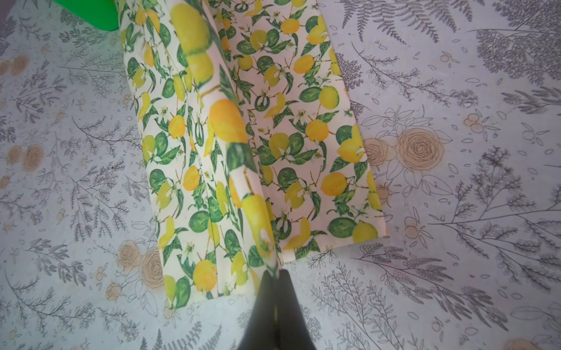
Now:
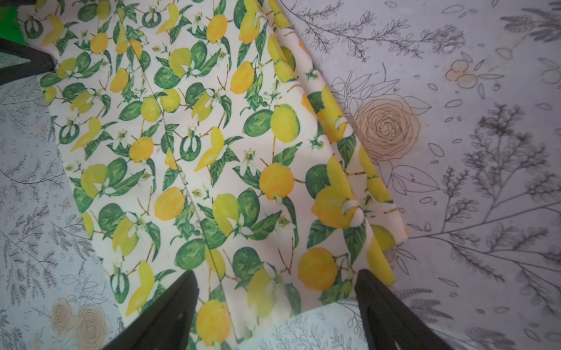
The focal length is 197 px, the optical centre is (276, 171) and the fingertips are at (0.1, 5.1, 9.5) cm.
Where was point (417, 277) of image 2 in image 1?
[433, 250]
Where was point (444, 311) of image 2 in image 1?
[448, 274]
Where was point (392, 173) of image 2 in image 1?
[422, 179]
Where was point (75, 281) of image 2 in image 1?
[146, 227]
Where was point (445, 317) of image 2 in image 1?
[448, 278]
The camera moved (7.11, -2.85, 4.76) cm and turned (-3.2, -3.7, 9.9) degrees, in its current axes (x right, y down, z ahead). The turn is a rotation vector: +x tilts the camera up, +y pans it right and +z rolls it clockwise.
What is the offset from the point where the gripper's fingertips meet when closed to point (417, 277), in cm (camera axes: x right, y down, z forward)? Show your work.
In image 1: (433, 250)
Lens distortion: small
Corrected for the turn = (433, 250) rotated by (3.2, 3.7, -9.9) degrees = (463, 212)
Parallax in y = 212 - 277 = -65 px
Pixels from centre = 212 - 171 = 41 px
Depth = (focal length * move down - pixels from centre * move ahead) / parallax = (197 * (-2.85) - 41 * 4.76) / (-65) = (-561.45 - 195.16) / (-65) = -756.61 / (-65) = 11.6 cm
Right of the camera ≈ 8.3 cm
Down from the camera ≈ 5.8 cm
Offset = (right, down, depth) - fingertips = (8.3, 5.8, 11.6) - (0.1, 5.1, 9.5) = (8.2, 0.7, 2.1) cm
Between the fingers? no
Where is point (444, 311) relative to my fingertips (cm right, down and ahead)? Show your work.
In image 1: (448, 274)
Lens distortion: small
Corrected for the turn = (448, 274) rotated by (3.2, 3.7, -9.9) degrees = (482, 233)
Parallax in y = 233 - 311 = -78 px
Pixels from centre = 233 - 171 = 62 px
Depth = (focal length * move down - pixels from centre * move ahead) / parallax = (197 * (-2.85) - 62 * 4.76) / (-78) = (-561.45 - 295.12) / (-78) = -856.57 / (-78) = 11.0 cm
Right of the camera ≈ 9.4 cm
Down from the camera ≈ 7.4 cm
Offset = (right, down, depth) - fingertips = (9.4, 7.4, 11.0) - (0.1, 5.1, 9.5) = (9.3, 2.3, 1.5) cm
Between the fingers? no
